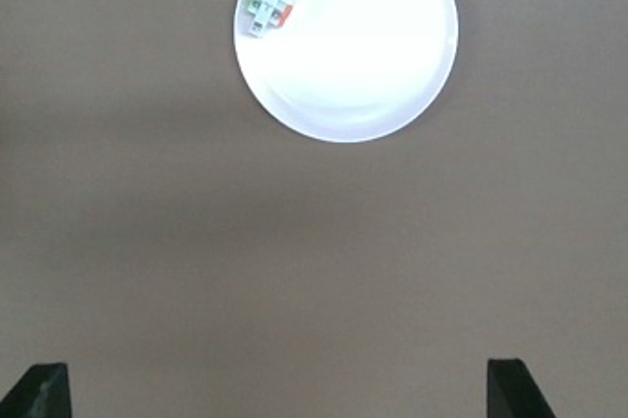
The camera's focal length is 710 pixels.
Question: Could you work out the full three-part move from my fingertips to the plate at pixel column 360, row 59? (Unit: centimetres) Format: JSON Use signs: + is right and down and forward.
Answer: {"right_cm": 4.5, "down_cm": -5.8, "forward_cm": 44.3}

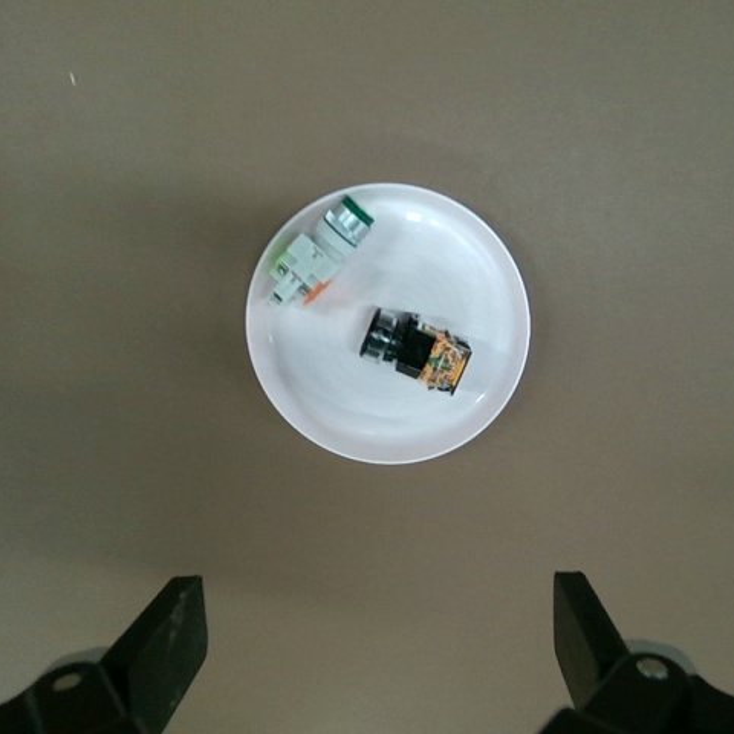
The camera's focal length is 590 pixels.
Question: Could you work out the full three-part move from my fingertips to the plate at pixel column 433, row 260? (Unit: centimetres) Format: JSON Use signs: + is right and down and forward.
Answer: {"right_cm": 2.3, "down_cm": -10.4, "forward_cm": 23.1}

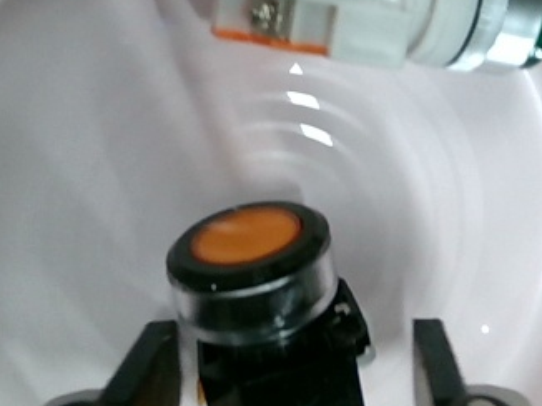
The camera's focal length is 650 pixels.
Question: Could you work out the full three-part move from my fingertips to the plate at pixel column 30, row 112? (Unit: centimetres) Format: JSON Positive means right and down and forward.
Answer: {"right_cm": -5.3, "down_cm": -6.3, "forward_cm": -2.3}

